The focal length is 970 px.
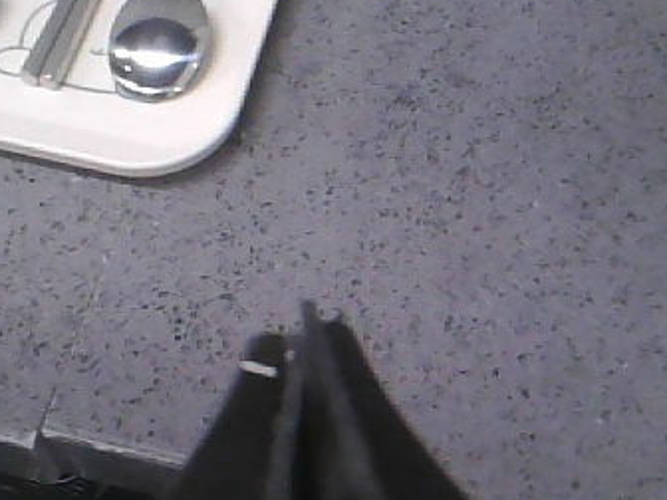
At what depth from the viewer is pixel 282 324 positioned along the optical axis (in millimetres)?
310

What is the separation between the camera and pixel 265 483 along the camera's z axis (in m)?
0.083

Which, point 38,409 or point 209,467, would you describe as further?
point 38,409

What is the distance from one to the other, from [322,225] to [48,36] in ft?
0.420

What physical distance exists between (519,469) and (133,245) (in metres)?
0.137

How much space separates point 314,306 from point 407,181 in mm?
57

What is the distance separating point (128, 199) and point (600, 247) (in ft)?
0.518

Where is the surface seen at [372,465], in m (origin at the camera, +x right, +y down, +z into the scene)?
(0.003, 0.018, 0.085)

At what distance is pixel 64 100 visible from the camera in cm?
34.7

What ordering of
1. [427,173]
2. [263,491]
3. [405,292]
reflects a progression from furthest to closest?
[427,173]
[405,292]
[263,491]

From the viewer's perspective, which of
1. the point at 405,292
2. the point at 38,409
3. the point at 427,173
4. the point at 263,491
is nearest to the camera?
the point at 263,491

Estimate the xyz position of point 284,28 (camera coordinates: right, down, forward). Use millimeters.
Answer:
(-19, -85, 369)

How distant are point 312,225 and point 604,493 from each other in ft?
0.388

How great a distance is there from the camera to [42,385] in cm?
29.7

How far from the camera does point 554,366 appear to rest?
0.308 meters

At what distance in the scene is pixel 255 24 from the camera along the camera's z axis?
367 mm

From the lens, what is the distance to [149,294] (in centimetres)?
31.3

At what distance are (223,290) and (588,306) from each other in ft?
0.380

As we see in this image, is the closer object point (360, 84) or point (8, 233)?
point (8, 233)

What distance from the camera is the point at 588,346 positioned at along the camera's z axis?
312mm

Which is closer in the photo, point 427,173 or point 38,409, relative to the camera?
point 38,409

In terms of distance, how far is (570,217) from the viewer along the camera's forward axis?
334mm

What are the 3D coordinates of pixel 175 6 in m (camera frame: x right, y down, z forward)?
(-0.060, -0.093, 0.364)
